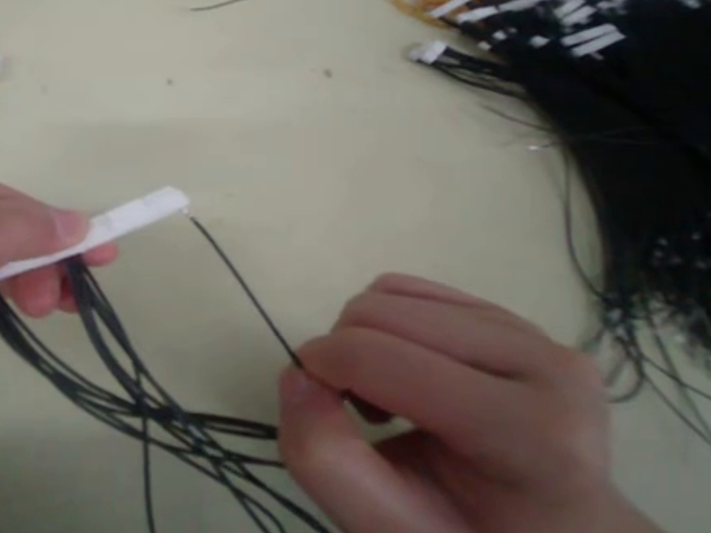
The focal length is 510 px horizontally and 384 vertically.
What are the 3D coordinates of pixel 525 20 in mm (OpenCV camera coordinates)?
(142, -262, 447)

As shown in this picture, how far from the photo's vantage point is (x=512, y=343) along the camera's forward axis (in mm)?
160

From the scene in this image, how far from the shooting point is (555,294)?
364mm

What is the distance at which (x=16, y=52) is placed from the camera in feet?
0.820

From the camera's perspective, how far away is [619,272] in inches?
15.24

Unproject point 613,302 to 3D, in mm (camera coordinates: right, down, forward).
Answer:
(125, 17, 369)

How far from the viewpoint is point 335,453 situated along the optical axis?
0.143m

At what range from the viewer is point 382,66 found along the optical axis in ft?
1.267

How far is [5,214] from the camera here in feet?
0.326

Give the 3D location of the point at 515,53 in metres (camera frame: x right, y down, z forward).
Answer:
(0.126, -0.217, 0.432)

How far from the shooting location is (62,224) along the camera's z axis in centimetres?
11.2

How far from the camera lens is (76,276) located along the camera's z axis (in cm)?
12.5
